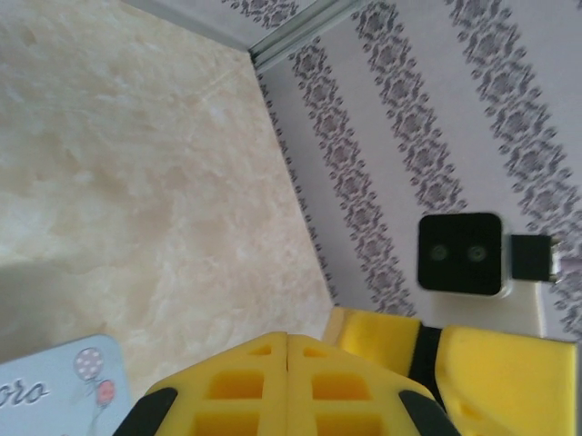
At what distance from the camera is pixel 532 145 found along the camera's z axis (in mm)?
502

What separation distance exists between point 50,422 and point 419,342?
18.4 centimetres

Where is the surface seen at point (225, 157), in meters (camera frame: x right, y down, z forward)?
(-0.081, -0.086, 0.485)

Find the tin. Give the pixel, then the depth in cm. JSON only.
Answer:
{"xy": [55, 391], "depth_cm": 18.4}

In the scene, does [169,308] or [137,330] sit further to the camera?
[169,308]

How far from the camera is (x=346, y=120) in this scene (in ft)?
2.085

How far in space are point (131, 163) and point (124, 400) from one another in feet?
0.745

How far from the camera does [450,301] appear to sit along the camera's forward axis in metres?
0.185

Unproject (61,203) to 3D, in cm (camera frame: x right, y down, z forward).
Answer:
(-18.2, -1.4, 28.9)

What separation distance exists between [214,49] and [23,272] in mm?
422

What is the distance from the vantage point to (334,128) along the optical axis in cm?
64.9

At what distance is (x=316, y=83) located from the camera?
2.145 feet

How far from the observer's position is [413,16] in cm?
55.7

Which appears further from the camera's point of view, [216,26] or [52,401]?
[216,26]

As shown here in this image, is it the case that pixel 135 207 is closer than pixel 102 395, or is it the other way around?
pixel 102 395

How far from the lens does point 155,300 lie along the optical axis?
13.15 inches

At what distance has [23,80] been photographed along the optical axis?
11.50 inches

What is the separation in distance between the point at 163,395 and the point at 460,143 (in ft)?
1.927
